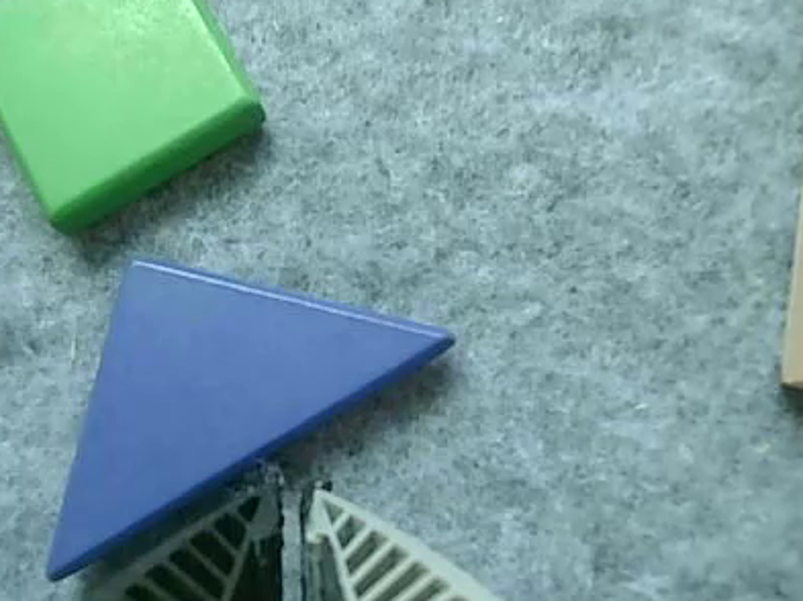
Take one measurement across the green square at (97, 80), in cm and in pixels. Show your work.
Real size ≈ 3.4 cm
Endpoints: (4, 134), (210, 17)
Size in the image = √((210 − 4)² + (134 − 17)²) = 237 px
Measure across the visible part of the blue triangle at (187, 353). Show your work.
Real size ≈ 3.3 cm
Endpoints: (131, 262), (255, 464)
Size in the image = √((255 − 131)² + (464 − 262)²) = 237 px
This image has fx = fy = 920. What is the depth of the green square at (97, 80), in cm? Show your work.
Depth = focal length × real size / size in the image = 920 × 3.4 / 237 = 13.2 cm
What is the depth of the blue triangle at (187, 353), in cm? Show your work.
Depth = focal length × real size / size in the image = 920 × 3.3 / 237 = 12.8 cm
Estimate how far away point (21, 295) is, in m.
0.14
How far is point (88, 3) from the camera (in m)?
0.14
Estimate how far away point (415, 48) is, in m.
0.14
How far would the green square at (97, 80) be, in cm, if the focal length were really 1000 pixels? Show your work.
Depth = focal length × real size / size in the image = 1000 × 3.4 / 237 = 14.3 cm
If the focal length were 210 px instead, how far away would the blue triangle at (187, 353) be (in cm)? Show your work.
Depth = focal length × real size / size in the image = 210 × 3.3 / 237 = 2.9 cm
